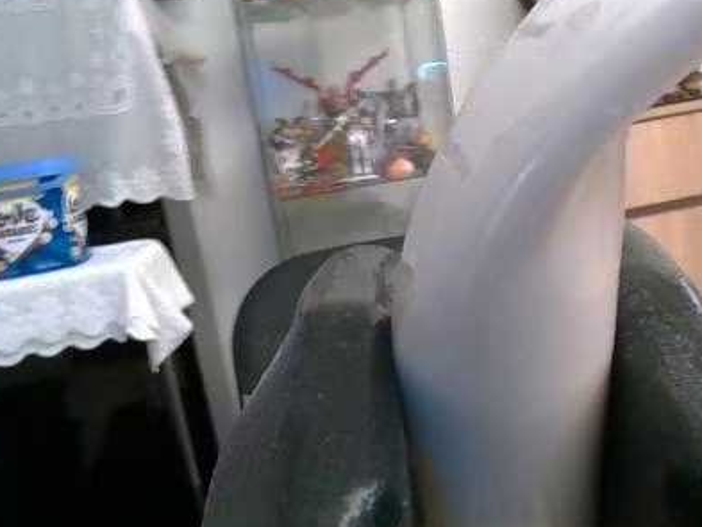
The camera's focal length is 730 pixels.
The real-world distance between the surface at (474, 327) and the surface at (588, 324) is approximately 0.01 m.
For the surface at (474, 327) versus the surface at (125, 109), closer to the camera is the surface at (474, 327).
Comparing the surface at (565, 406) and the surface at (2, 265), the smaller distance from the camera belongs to the surface at (565, 406).
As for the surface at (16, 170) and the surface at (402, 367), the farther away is the surface at (16, 170).
